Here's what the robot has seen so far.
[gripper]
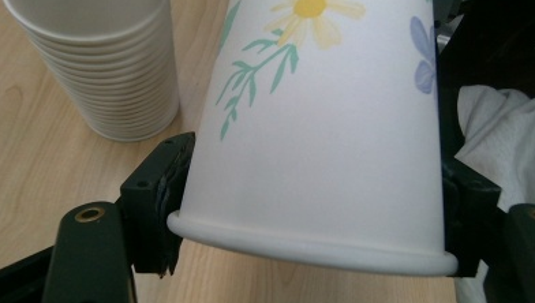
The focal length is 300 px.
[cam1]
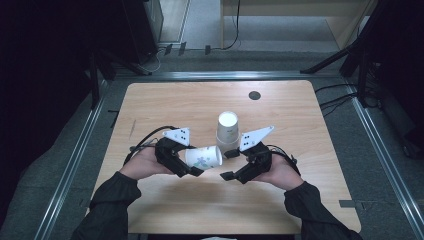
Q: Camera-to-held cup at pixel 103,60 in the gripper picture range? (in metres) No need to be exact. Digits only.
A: 0.14
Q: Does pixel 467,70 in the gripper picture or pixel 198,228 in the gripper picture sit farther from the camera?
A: pixel 467,70 in the gripper picture
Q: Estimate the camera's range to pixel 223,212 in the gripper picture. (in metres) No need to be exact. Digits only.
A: 0.07
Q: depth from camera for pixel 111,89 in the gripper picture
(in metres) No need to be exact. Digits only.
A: 0.16
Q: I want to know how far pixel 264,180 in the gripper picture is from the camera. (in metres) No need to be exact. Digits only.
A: 0.06
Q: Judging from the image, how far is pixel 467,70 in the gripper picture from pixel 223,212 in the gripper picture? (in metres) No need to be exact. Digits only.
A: 0.42
